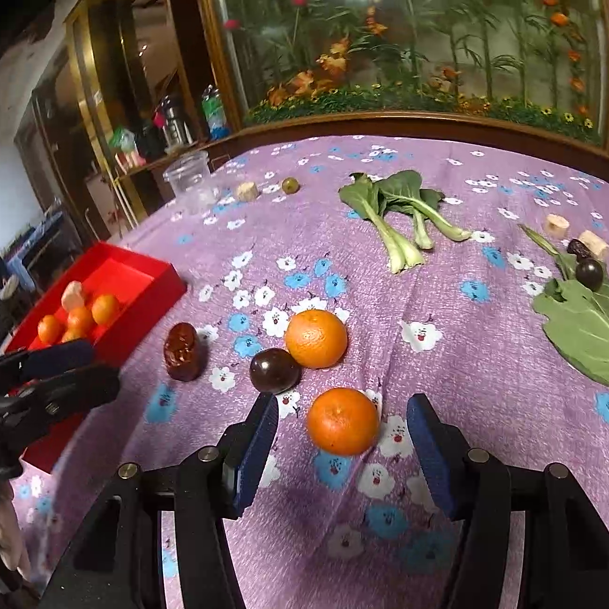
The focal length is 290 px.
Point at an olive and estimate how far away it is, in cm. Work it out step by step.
Pixel: (273, 368)
Edge pixels: (249, 370), (300, 370)
Apparent size = 300 - 249 = 51 px
Physical size ≈ 2.9 cm
Depth = focal length · physical size / apparent size = 290 · 2.9 / 51 = 16.5 cm
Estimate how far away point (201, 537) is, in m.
0.044
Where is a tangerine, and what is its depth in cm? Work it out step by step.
Pixel: (315, 335)
Edge pixels: (284, 338), (347, 338)
Apparent size = 347 - 284 = 63 px
Physical size ≈ 3.5 cm
Depth = focal length · physical size / apparent size = 290 · 3.5 / 63 = 16.1 cm
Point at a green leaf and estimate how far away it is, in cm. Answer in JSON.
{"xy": [583, 332], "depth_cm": 14.8}
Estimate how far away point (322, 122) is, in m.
1.021
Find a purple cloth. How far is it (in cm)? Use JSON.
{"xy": [330, 531], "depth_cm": 10.8}
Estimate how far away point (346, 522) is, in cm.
11.1
